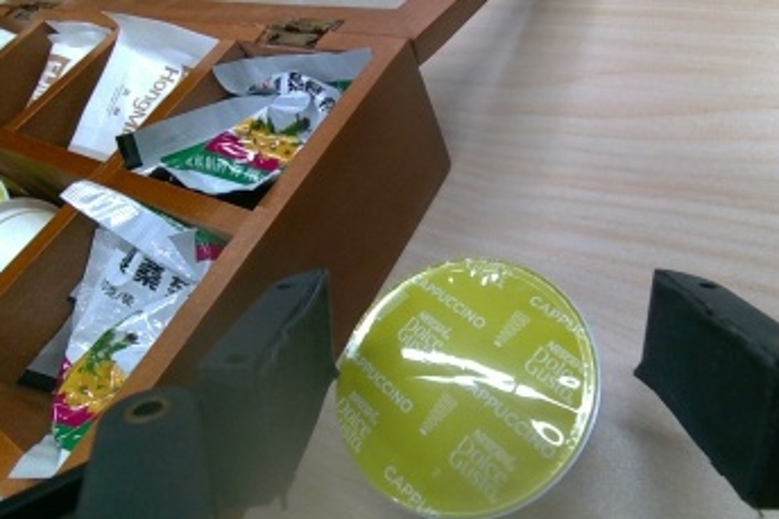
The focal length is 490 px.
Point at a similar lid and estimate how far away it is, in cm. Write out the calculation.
Location: (467, 388)
Edges: (349, 450), (586, 332)
Size in the image = √((586 − 349)² + (450 − 332)²) = 265 px
True size ≈ 4.5 cm
Depth = focal length × true size ÷ size in the image = 490 × 4.5 ÷ 265 = 8.3 cm
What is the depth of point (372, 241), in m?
0.146
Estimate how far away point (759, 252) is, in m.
0.132
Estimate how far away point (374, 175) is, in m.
0.138
